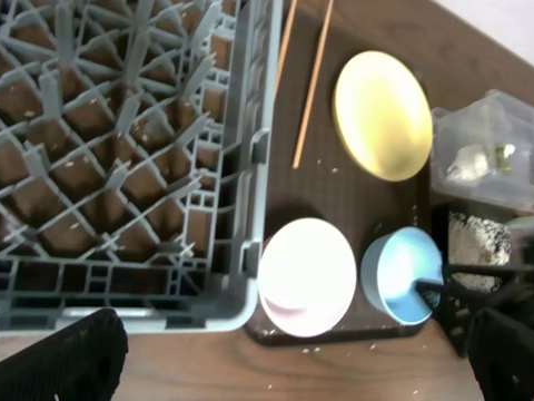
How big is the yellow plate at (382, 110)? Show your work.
Physical size ≈ 18.5 cm
Opposite edges: (361, 53), (403, 179)
Size in pixels = √((403 - 361)² + (179 - 53)²) = 133 px
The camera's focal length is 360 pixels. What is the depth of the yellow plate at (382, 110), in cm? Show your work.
Distance from the camera = focal length · physical size / size in pixels = 360 · 18.5 / 133 = 50.1 cm
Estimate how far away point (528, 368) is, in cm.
7.2
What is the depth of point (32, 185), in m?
0.292
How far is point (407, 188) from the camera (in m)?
0.533
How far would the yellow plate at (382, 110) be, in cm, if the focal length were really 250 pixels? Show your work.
Distance from the camera = focal length · physical size / size in pixels = 250 · 18.5 / 133 = 34.8 cm
